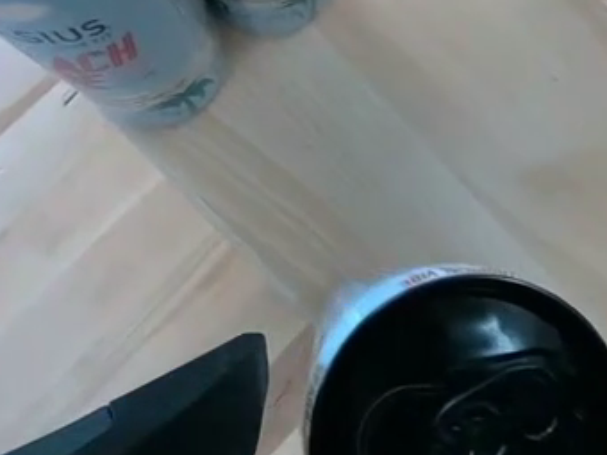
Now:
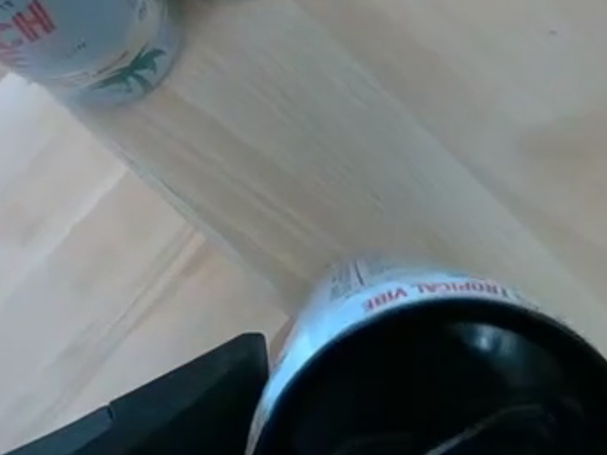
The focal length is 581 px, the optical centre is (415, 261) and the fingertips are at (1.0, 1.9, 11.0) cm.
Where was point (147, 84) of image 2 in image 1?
[194, 108]
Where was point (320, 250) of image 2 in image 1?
[338, 263]
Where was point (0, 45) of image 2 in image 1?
[89, 69]
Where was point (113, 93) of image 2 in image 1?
[165, 115]
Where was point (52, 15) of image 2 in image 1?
[137, 45]
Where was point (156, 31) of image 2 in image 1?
[208, 62]
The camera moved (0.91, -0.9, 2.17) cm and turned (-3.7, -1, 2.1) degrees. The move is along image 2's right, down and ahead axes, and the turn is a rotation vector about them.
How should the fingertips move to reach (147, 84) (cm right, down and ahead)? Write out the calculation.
Same point in image 1: (194, 108)
Lens distortion: small
With the camera's turn undone = (194, 108) rotated by (3.7, 1, -2.1) degrees = (195, 76)
Disparity in x = 195 - 147 = 48 px
Pixels from centre = 195 - 415 = -220 px
Depth = (focal length * move right - pixels from centre * move ahead) / disparity = (581 * 0.91 - (-220) * 2.17) / 48 = (528.71 - (-477.4)) / 48 = 1006.11 / 48 = 21.0 cm
Right of the camera ~ -9.8 cm
Down from the camera ~ -6.5 cm
From the fingertips = (right, down, depth) - fingertips = (-9.8, -6.5, 21.0) - (1.0, 1.9, 11.0) = (-10.8, -8.4, 10.0) cm
Would closing now pinch that exact spot? no
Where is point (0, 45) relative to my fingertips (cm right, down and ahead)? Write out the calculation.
Same point in image 1: (89, 69)
Lens distortion: small
With the camera's turn undone = (89, 69) rotated by (3.7, 1, -2.1) degrees = (87, 41)
Disparity in x = 87 - 0 = 87 px
Pixels from centre = 87 - 415 = -328 px
Depth = (focal length * move right - pixels from centre * move ahead) / disparity = (581 * 0.91 - (-328) * 2.17) / 87 = (528.71 - (-711.76)) / 87 = 1240.47 / 87 = 14.3 cm
Right of the camera ~ -10.4 cm
Down from the camera ~ -5.4 cm
From the fingertips = (right, down, depth) - fingertips = (-10.4, -5.4, 14.3) - (1.0, 1.9, 11.0) = (-11.4, -7.3, 3.3) cm
Would closing now pinch that exact spot? no
